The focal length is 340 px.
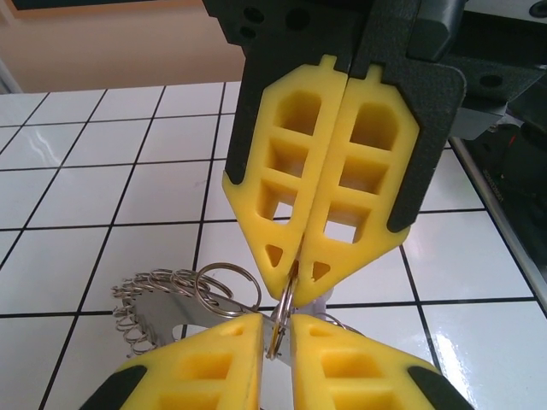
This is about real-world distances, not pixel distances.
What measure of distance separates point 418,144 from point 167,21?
0.574m

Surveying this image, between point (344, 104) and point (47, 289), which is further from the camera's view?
point (47, 289)

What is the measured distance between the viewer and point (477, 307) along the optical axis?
0.282 m

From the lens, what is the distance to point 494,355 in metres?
0.257

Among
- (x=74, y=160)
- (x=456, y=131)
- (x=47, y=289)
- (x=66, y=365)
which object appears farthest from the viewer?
(x=74, y=160)

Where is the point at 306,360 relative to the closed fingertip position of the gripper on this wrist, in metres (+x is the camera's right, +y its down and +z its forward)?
(0.005, -0.004, -0.027)

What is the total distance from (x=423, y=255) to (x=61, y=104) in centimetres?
57.1

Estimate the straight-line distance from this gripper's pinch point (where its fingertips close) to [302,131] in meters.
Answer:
0.058

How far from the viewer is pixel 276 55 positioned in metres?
0.087

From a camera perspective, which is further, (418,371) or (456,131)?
(456,131)

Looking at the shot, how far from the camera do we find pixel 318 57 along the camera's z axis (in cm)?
8.4

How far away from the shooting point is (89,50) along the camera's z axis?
0.571 metres

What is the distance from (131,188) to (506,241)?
1.331 feet

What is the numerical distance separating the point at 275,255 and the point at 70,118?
537 mm

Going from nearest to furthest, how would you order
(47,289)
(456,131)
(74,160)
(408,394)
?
(408,394) < (456,131) < (47,289) < (74,160)

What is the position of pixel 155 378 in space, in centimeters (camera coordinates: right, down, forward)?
(-2.1, 3.1, 6.1)

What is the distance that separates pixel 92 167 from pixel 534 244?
49.7cm

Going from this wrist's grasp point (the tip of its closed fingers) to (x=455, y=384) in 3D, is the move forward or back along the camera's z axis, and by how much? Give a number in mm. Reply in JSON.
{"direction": "forward", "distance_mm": 152}

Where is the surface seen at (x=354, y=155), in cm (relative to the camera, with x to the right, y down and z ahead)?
(2.1, -1.3, 8.6)

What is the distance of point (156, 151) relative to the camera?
0.445 m

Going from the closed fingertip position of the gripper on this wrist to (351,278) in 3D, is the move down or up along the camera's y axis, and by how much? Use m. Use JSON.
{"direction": "down", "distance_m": 0.031}

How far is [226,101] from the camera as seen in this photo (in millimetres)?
515

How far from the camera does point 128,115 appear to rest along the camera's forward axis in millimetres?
506

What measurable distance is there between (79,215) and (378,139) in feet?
1.241

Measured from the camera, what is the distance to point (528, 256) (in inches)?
12.16

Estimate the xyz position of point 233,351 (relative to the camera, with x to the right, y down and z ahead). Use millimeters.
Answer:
(-8, 30, 71)

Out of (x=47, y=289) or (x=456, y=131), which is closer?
(x=456, y=131)
